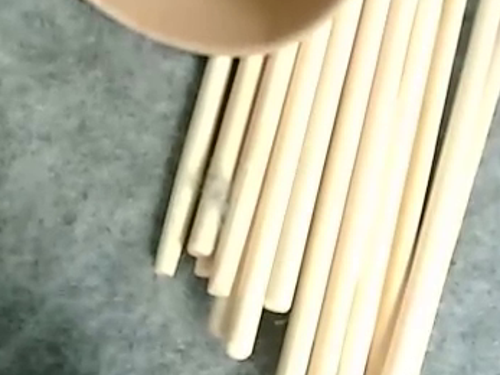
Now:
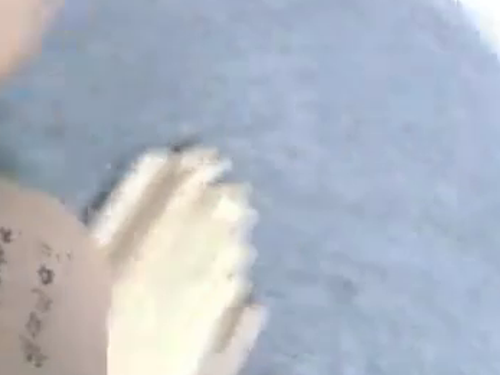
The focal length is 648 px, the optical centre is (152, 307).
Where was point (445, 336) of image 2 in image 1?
out of view
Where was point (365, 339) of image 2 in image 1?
out of view
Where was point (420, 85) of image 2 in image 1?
out of view
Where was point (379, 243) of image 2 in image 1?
out of view
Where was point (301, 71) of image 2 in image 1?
out of view
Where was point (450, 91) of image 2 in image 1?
out of view
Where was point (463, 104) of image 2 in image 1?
out of view
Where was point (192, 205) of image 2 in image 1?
out of view
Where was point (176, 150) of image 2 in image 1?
out of view
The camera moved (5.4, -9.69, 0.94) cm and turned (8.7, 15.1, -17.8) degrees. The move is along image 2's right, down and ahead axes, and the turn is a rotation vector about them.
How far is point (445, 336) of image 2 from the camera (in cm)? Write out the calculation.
In image 1: out of view, so can't triangulate
Estimated depth ≈ 26.8 cm
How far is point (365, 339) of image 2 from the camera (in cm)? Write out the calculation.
In image 1: out of view, so can't triangulate
Estimated depth ≈ 24.4 cm
